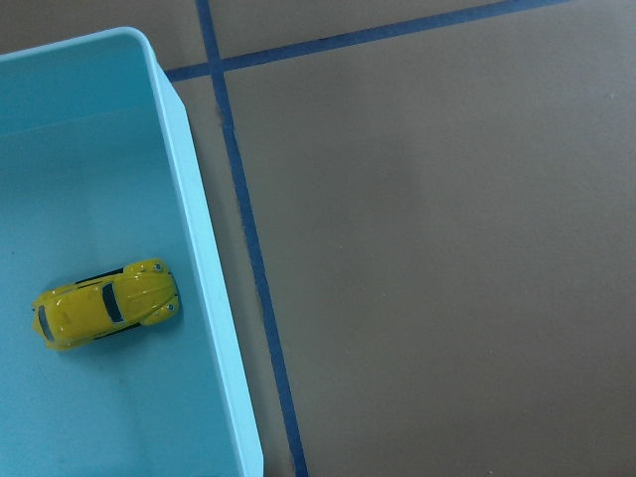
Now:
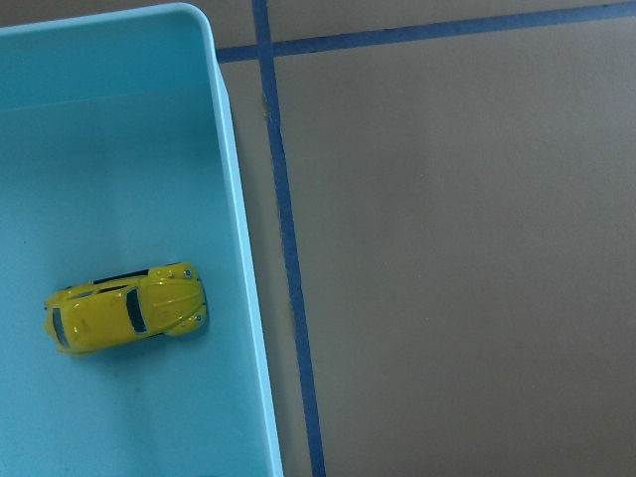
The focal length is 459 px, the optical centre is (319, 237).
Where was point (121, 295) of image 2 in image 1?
[98, 289]
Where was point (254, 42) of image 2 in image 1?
[205, 60]
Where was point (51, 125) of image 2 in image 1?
[31, 147]
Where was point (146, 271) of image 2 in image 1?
[121, 269]
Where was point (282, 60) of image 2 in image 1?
[232, 73]
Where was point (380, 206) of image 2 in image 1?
[330, 195]
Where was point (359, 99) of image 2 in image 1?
[302, 102]
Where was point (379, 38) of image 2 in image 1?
[315, 47]
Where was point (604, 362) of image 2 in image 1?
[554, 322]
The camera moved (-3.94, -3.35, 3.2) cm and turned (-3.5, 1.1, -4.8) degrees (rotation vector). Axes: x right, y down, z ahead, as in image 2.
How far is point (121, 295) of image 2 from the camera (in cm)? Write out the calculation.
In image 1: (98, 289)
Lens distortion: small
Without the rotation = (98, 289) rotated by (3.5, -1.1, 4.8) degrees = (85, 242)
Disparity in y = 242 - 295 = -53 px
Pixels from centre = 242 - 237 = 5 px
Depth = (focal length × move down - pixels from centre × move ahead) / disparity = (459 × (-3.35) - 5 × 3.2) / (-53) = (-1537.65 - 16) / (-53) = -1553.65 / (-53) = 29.3 cm
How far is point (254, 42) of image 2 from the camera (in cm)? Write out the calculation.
In image 1: (205, 60)
Lens distortion: small
Without the rotation = (205, 60) rotated by (3.5, -1.1, 4.8) degrees = (209, 16)
Disparity in x = 209 - 254 = -45 px
Pixels from centre = 209 - 319 = -110 px
Depth = (focal length × move right - pixels from centre × move ahead) / disparity = (459 × (-3.94) - (-110) × 3.2) / (-45) = (-1808.46 - (-352)) / (-45) = -1456.46 / (-45) = 32.4 cm
